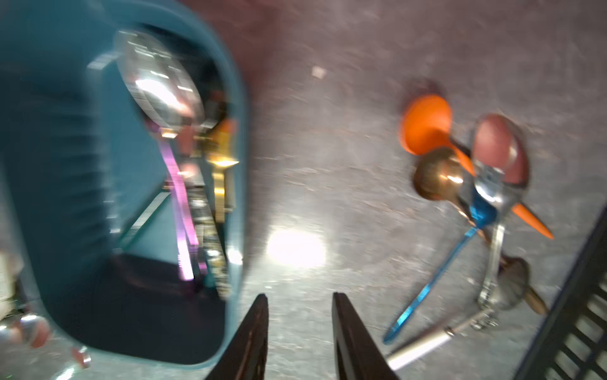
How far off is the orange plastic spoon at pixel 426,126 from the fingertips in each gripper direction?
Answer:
Right 99 millimeters, up 52 millimeters and forward 109 millimeters.
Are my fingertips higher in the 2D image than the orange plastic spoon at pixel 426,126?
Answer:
No.
